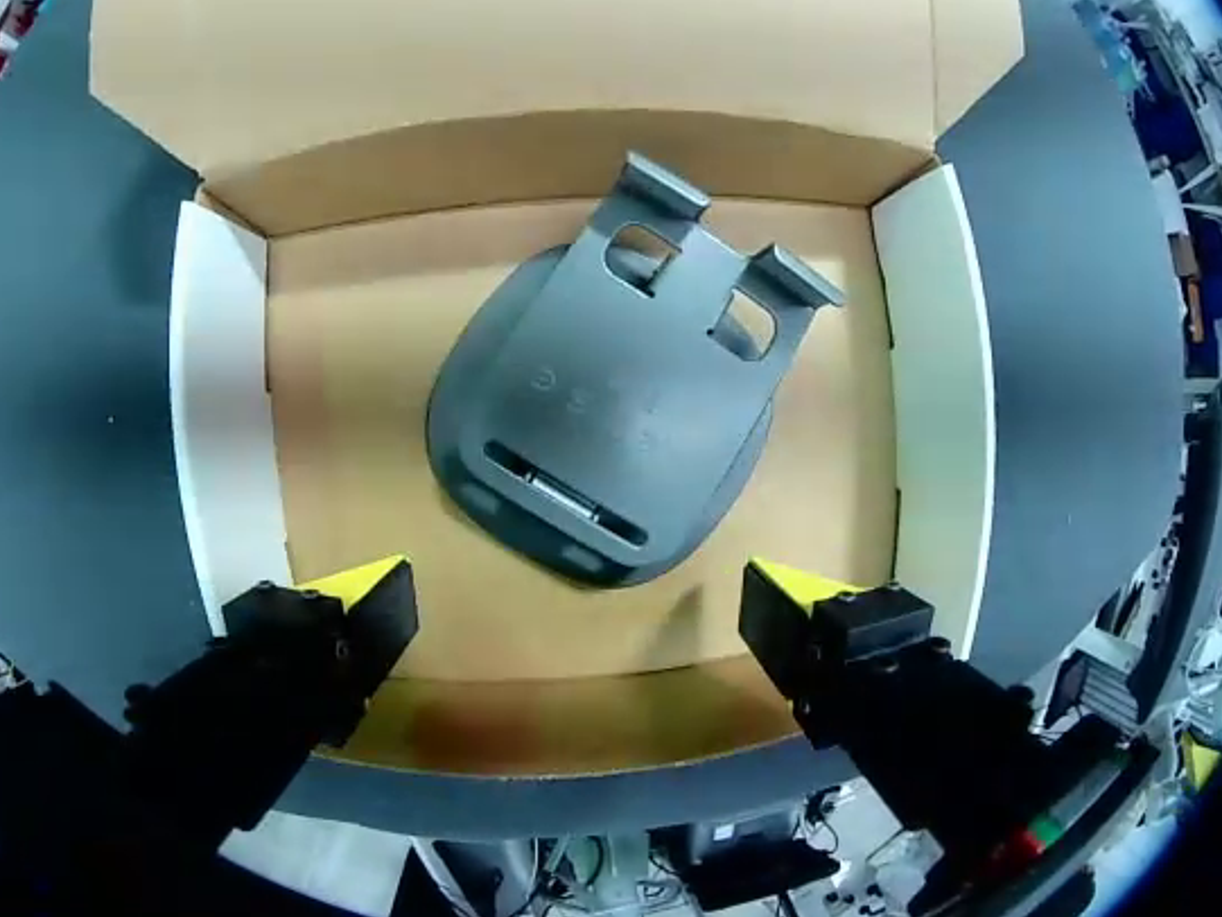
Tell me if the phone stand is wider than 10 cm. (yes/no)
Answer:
no
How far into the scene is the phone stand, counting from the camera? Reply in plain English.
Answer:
10.1 cm from the camera.
